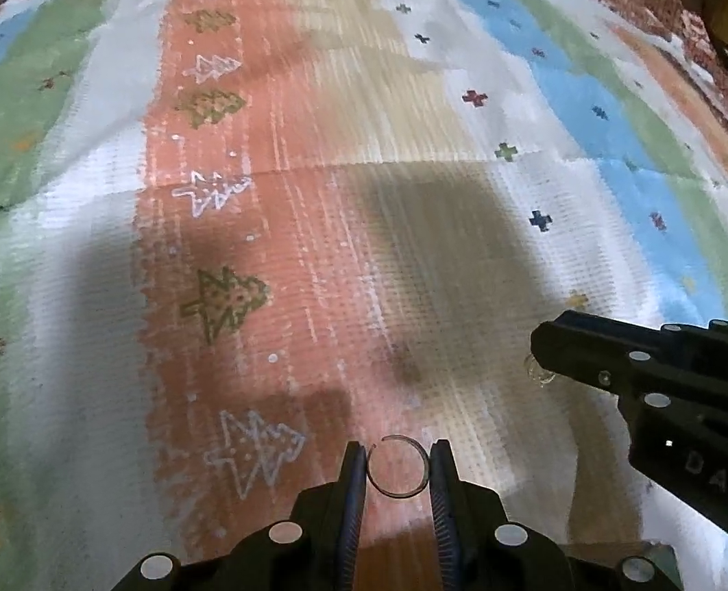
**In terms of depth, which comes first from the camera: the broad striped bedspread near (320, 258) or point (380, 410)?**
point (380, 410)

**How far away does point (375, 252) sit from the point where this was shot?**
~8.5 in

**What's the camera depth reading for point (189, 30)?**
~11.2 in

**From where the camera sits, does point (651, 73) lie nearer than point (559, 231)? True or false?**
false

